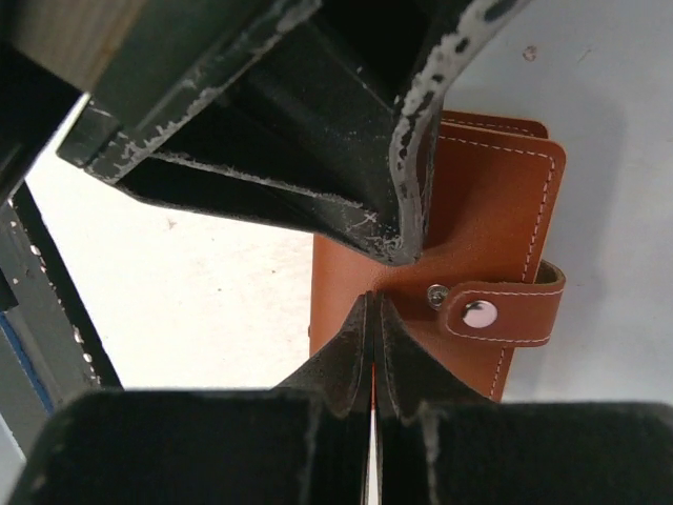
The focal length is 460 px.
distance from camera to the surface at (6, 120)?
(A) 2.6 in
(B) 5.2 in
(A)

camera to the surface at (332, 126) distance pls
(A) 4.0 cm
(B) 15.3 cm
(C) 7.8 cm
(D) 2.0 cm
(C)

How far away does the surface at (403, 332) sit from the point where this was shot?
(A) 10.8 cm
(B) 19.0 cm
(A)

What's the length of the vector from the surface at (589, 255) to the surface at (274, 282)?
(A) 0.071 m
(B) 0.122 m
(B)

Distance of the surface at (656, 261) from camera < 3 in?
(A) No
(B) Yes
(A)

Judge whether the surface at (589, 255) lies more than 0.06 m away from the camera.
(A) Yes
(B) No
(A)

